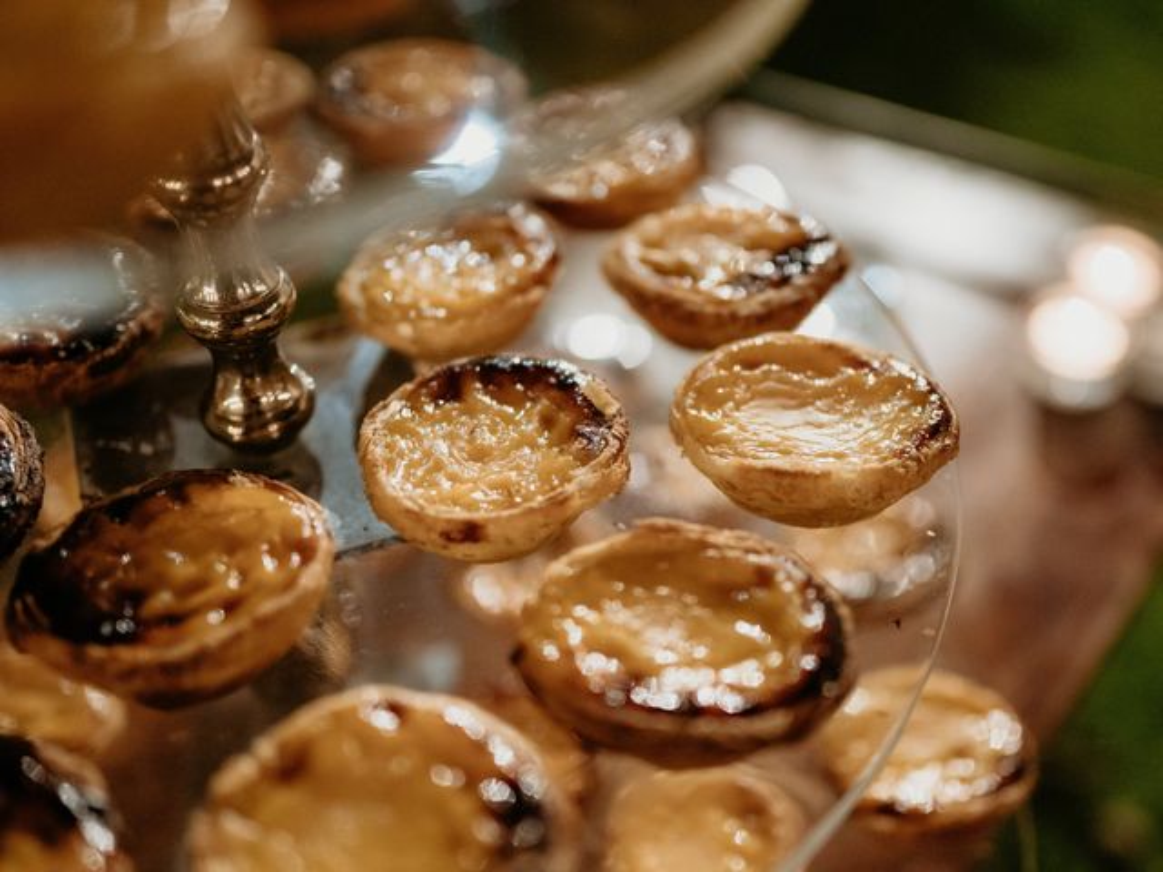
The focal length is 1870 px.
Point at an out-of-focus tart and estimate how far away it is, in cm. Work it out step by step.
Location: (684, 644)
Edge pixels: (520, 633), (847, 651)
Span in the image = sqrt((847 - 520)^2 + (651 - 633)^2) = 327 px
Physical span ≈ 7.1 cm
Depth = focal length * physical span / span in the image = 1870 * 7.1 / 327 = 40.6 cm
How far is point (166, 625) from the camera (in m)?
0.39
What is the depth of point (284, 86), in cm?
54.7
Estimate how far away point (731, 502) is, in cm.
44.3
